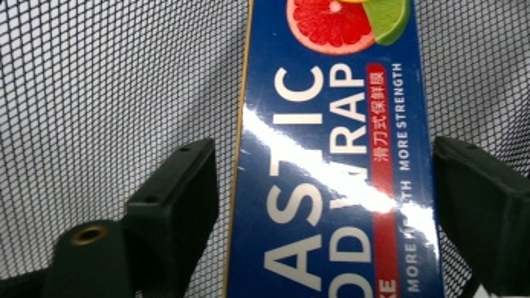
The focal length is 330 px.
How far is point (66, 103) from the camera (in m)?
0.233
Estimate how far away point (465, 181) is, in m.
0.076
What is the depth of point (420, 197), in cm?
6.8
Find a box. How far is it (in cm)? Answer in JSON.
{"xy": [335, 249], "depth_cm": 6.6}
